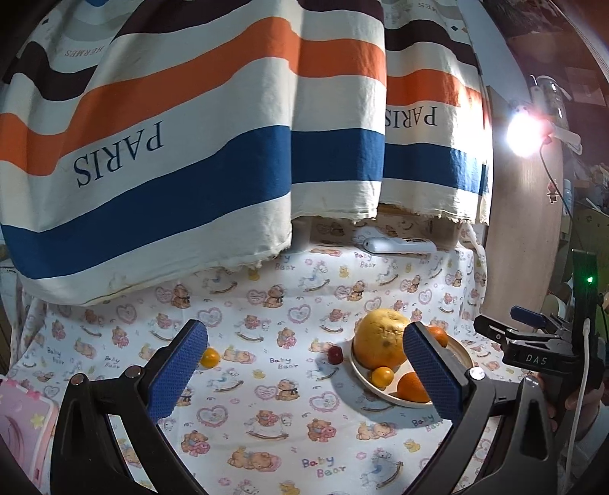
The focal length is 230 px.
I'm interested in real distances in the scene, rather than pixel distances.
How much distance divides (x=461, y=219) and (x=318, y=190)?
0.840 ft

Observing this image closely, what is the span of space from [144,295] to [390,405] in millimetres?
354

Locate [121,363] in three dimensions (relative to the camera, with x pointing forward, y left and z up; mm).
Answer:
(236, 267, -159)

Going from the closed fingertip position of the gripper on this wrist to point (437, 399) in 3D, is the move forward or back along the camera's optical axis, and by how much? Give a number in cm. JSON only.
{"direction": "back", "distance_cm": 6.5}

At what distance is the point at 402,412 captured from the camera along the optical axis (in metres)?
0.21

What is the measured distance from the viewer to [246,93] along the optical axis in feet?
0.56

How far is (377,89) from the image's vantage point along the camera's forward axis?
0.778ft

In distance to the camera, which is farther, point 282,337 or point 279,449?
point 282,337

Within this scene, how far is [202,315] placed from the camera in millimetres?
300

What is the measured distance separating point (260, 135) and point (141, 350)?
33.0 cm

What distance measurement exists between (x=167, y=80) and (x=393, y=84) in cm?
37.0

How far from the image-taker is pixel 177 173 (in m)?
0.20

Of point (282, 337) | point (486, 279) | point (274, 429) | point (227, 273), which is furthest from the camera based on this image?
point (486, 279)

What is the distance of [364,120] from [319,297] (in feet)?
0.83

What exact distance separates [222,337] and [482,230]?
607 millimetres

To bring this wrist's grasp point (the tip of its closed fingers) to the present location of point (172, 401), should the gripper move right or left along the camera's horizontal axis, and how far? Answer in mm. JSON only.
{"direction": "left", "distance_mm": 50}

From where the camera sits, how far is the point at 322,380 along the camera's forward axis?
0.909 feet

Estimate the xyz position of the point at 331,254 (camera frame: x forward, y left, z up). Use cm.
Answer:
(34.3, -4.2, -0.1)

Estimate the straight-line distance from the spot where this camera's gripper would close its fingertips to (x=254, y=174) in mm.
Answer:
123

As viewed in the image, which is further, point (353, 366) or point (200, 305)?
point (200, 305)

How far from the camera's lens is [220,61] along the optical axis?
175 mm

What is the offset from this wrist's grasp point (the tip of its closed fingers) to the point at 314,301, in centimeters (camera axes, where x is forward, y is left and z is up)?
(21.7, -1.7, -3.6)

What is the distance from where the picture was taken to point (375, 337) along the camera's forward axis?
27.5 centimetres

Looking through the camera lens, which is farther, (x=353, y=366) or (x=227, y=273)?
(x=227, y=273)

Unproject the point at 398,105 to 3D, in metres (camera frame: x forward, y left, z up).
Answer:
(0.336, -0.172, 0.270)

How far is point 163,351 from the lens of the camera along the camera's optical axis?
0.250 ft

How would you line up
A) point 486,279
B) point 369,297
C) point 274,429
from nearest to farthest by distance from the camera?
point 274,429
point 369,297
point 486,279
